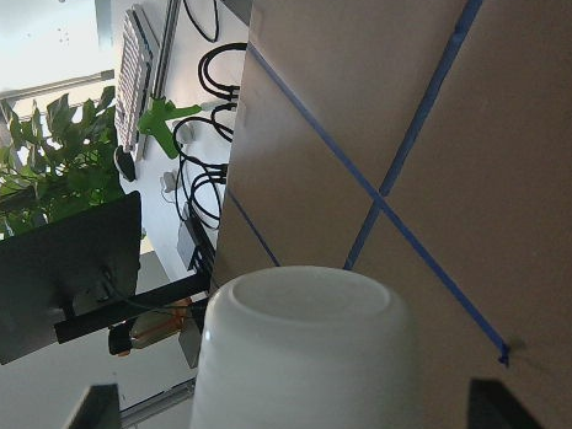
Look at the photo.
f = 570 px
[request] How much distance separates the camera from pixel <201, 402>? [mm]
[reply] 165 mm
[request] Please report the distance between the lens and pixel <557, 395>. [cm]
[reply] 40.8 cm
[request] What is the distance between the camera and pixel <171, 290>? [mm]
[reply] 1172 mm
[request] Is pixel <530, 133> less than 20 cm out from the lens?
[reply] Nope
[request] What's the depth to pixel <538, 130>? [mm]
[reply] 350 mm
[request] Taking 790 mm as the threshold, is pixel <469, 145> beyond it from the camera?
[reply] Nope
